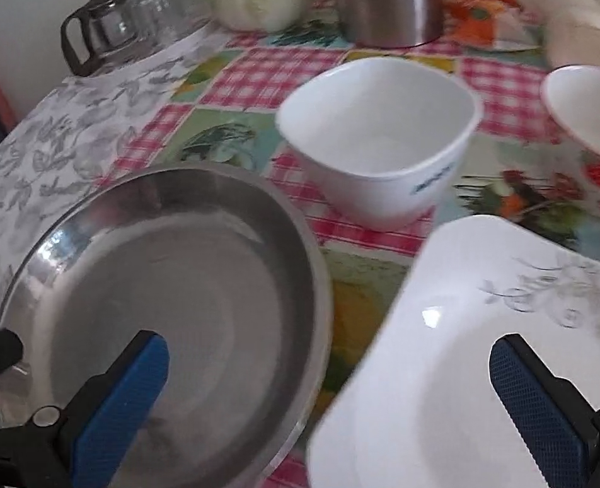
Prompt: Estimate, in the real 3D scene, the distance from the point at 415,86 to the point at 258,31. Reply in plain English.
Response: A string stretched from the point at 415,86 to the point at 258,31 would measure 28.8 cm.

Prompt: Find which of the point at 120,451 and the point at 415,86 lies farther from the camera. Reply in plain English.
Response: Given the point at 120,451 and the point at 415,86, the farther one from the lens is the point at 415,86.

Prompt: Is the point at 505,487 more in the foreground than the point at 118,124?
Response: Yes.

